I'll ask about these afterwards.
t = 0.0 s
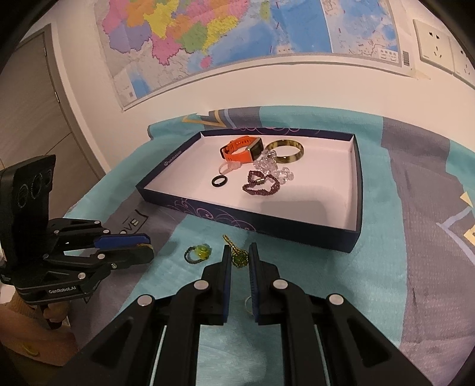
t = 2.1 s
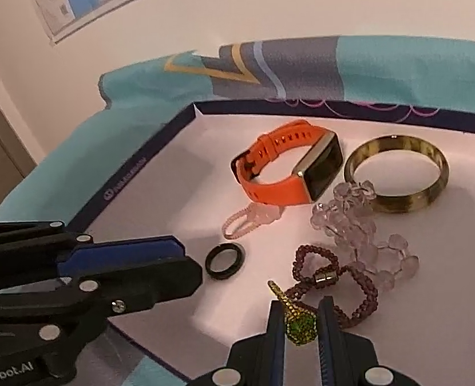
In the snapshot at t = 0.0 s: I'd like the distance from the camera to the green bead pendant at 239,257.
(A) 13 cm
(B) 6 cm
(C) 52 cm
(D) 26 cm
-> A
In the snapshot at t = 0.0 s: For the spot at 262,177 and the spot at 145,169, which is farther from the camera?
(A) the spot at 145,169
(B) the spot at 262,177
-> A
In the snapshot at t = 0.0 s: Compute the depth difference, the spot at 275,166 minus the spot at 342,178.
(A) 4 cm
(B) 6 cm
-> A
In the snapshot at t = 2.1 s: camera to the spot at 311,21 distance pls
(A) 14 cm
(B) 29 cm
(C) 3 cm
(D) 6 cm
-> B
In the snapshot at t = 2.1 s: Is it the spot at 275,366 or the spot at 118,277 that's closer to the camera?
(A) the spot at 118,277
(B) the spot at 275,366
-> B
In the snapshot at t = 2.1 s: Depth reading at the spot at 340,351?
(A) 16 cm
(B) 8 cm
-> B
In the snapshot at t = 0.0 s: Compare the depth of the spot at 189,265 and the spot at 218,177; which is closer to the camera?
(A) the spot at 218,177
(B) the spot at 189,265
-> B
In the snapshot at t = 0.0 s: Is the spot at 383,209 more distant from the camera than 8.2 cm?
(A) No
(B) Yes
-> B
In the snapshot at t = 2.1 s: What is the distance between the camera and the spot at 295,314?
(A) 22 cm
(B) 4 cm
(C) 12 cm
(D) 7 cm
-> C
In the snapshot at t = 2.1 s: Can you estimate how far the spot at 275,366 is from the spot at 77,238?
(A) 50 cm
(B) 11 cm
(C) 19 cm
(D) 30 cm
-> B
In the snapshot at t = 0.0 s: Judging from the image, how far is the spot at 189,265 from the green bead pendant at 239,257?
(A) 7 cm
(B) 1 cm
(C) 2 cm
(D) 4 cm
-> A
